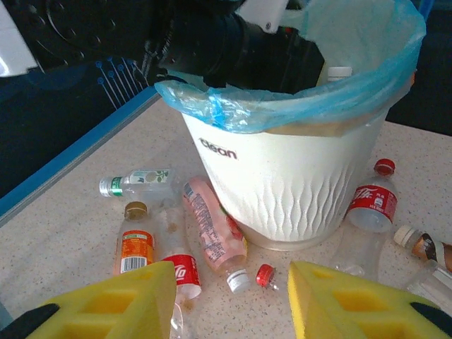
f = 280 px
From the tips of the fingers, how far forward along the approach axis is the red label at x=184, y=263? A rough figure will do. 23 cm
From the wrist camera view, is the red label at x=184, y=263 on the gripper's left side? yes
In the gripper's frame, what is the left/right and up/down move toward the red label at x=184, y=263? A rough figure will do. 6 cm to the left and 22 cm down
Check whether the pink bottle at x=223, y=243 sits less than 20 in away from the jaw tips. yes
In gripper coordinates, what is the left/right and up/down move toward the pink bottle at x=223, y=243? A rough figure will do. 1 cm to the left and 19 cm down
